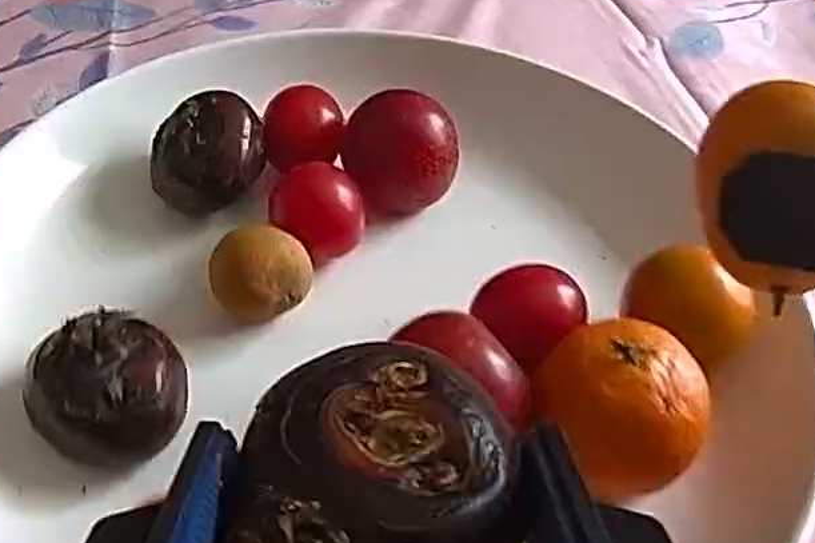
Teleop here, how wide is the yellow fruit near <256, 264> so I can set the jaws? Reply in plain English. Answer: About 2.9 cm, judging by the image.
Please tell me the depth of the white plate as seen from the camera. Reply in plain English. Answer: I'd say 28.4 cm.
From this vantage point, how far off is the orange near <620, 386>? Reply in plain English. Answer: Roughly 18.4 cm.
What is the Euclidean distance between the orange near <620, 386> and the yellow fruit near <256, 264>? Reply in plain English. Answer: Roughly 10.3 cm.
